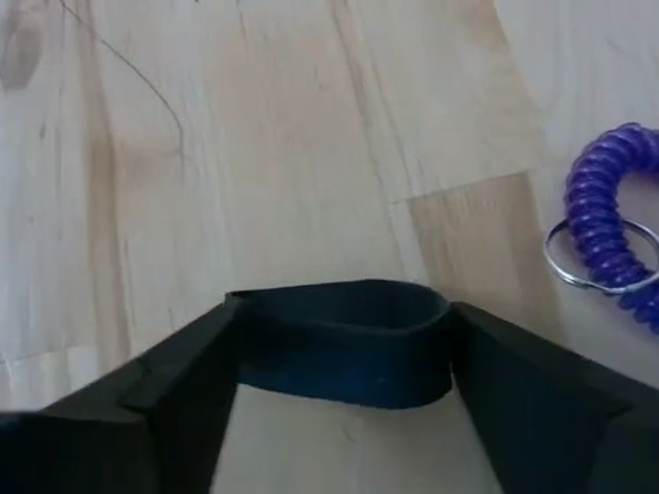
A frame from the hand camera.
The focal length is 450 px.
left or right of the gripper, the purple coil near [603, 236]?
My answer: right.
